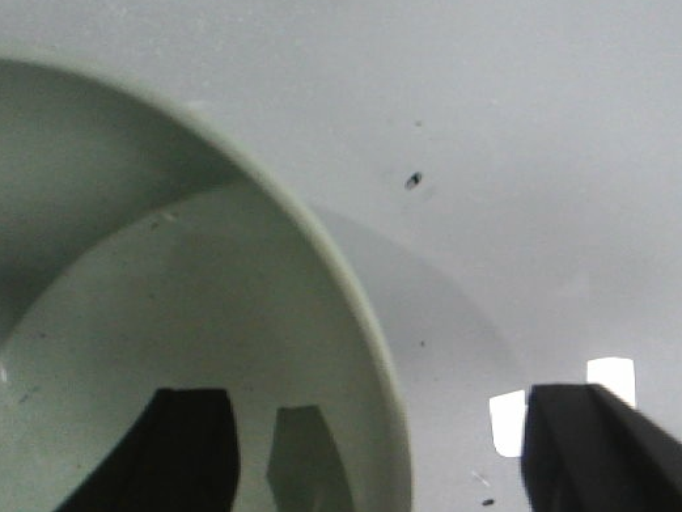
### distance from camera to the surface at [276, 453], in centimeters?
16.1 cm

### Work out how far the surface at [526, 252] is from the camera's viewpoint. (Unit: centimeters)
15.4 cm

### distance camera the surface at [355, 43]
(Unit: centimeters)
15.2 cm

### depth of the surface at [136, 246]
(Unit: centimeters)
15.9 cm

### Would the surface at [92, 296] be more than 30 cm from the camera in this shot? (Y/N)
N

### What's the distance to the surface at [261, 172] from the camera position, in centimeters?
15.5 cm

